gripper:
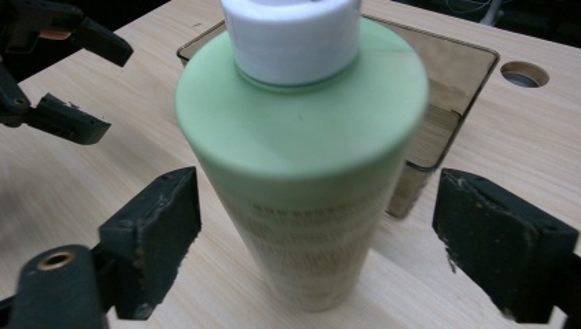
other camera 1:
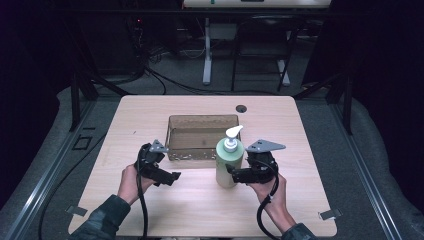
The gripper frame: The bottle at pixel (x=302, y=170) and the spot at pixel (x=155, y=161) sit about 27.8 cm from each other.
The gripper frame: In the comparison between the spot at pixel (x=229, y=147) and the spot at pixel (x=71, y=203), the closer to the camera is the spot at pixel (x=229, y=147).
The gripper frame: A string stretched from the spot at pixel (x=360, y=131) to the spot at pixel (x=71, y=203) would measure 31.8 cm.
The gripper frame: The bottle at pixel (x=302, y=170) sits 7.8 cm from the camera.
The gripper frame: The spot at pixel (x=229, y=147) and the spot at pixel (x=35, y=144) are 38.2 cm apart.
